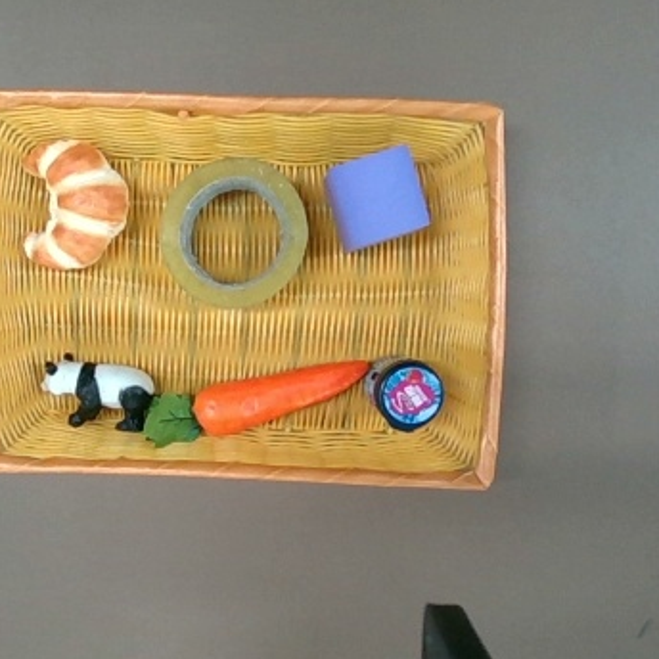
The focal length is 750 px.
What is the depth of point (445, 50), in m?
0.59
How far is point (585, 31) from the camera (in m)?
0.59
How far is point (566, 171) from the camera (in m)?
0.60
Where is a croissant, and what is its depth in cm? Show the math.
Pixel: (89, 198)
Endpoints: (74, 140), (77, 266)
Apparent size = sqrt((77 - 74)^2 + (266 - 140)^2) = 126 px
Actual size ≈ 9.5 cm
Depth = focal length * actual size / apparent size = 750 * 9.5 / 126 = 56.5 cm
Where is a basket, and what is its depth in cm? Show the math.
Pixel: (422, 294)
Endpoints: (225, 475), (236, 98)
Apparent size = sqrt((236 - 225)^2 + (475 - 98)^2) = 377 px
Actual size ≈ 27.9 cm
Depth = focal length * actual size / apparent size = 750 * 27.9 / 377 = 55.5 cm
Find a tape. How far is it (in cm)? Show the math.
Pixel: (213, 179)
Endpoints: (234, 159), (234, 307)
Apparent size = 307 - 159 = 148 px
Actual size ≈ 11.0 cm
Depth = focal length * actual size / apparent size = 750 * 11.0 / 148 = 55.7 cm
